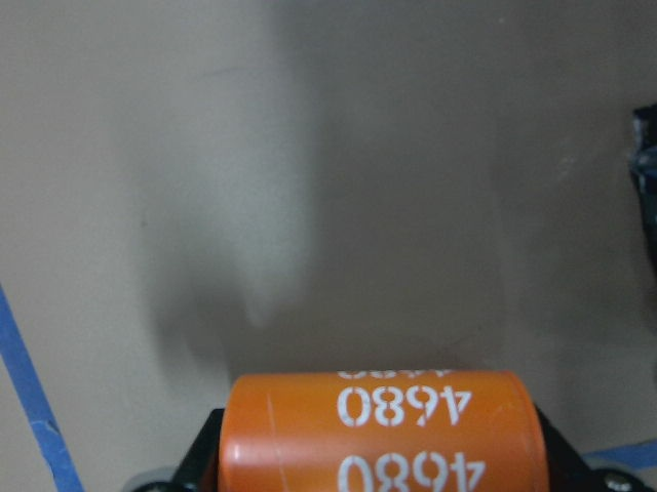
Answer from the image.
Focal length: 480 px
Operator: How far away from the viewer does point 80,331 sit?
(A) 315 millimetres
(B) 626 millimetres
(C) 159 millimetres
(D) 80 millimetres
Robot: C
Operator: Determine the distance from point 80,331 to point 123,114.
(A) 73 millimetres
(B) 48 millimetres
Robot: A
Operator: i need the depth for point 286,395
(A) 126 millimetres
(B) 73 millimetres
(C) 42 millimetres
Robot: A
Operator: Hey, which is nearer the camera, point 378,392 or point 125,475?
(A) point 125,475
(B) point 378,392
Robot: B
